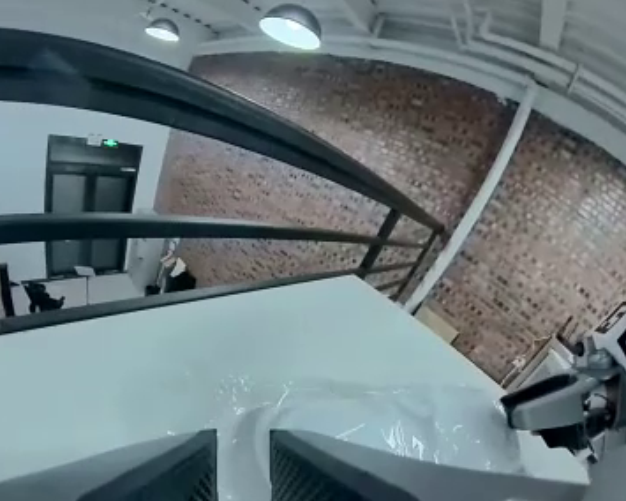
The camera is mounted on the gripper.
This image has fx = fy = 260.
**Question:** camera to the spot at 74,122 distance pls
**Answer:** 12.3 feet

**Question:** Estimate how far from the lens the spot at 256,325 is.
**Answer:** 0.9 feet

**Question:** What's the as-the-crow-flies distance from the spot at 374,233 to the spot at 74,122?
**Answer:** 18.6 feet

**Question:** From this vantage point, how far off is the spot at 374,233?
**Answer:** 10.4 feet

